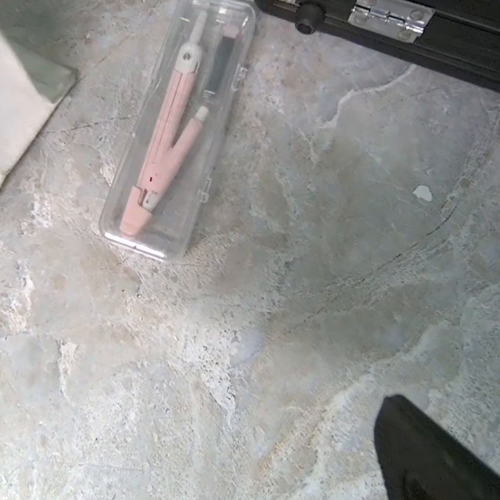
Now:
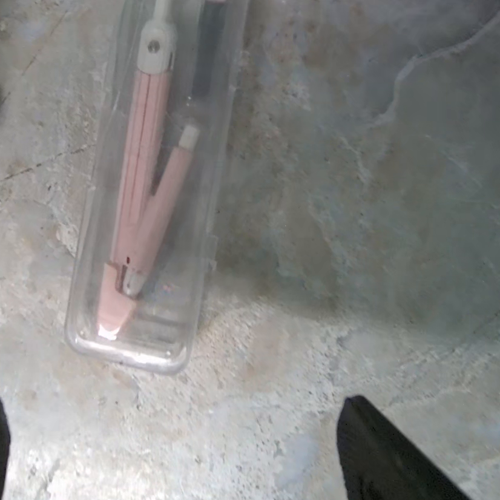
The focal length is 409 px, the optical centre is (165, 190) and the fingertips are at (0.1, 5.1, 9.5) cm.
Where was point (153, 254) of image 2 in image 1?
[167, 184]
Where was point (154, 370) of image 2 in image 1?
[155, 265]
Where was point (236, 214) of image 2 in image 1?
[225, 172]
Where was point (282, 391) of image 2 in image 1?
[243, 295]
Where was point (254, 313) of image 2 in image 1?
[230, 239]
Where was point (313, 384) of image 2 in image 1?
[265, 292]
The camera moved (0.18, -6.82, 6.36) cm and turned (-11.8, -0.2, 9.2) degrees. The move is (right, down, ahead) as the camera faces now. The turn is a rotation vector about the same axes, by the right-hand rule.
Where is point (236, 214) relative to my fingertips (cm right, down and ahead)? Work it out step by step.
Match in image 1: (225, 172)
Lens distortion: small
Without the rotation = (225, 172) rotated by (11.8, 0.2, -9.2) degrees = (218, 76)
Disparity in y = 76 - 214 = -138 px
Pixels from centre = 76 - 190 = -114 px
Depth = (focal length × move down - pixels from centre × move ahead) / disparity = (409 × (-6.82) - (-114) × 6.36) / (-138) = (-2789.38 - (-725.04)) / (-138) = -2064.34 / (-138) = 15.0 cm
Right of the camera = (x - centre x) × depth / focal length = (236 - 165) × 15.0 / 409 = 2.6 cm
Down from the camera = (y - centre y) × depth / focal length = (214 - 190) × 15.0 / 409 = 0.9 cm
From the fingertips = (right, down, depth) - fingertips = (2.6, 0.9, 15.0) - (0.1, 5.1, 9.5) = (2.5, -4.2, 5.5) cm
Between the fingers? no
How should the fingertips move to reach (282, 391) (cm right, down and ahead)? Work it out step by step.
Match in image 1: (243, 295)
Lens distortion: small
Without the rotation = (243, 295) rotated by (11.8, 0.2, -9.2) degrees = (251, 196)
Disparity in y = 196 - 391 = -195 px
Pixels from centre = 196 - 190 = 6 px
Depth = (focal length × move down - pixels from centre × move ahead) / disparity = (409 × (-6.82) - 6 × 6.36) / (-195) = (-2789.38 - 38.16) / (-195) = -2827.54 / (-195) = 14.5 cm
Right of the camera ≈ 4.1 cm
Down from the camera ≈ 6.7 cm
From the fingertips = (right, down, depth) - fingertips = (4.1, 6.7, 14.5) - (0.1, 5.1, 9.5) = (4.0, 1.6, 5.0) cm
Between the fingers? no
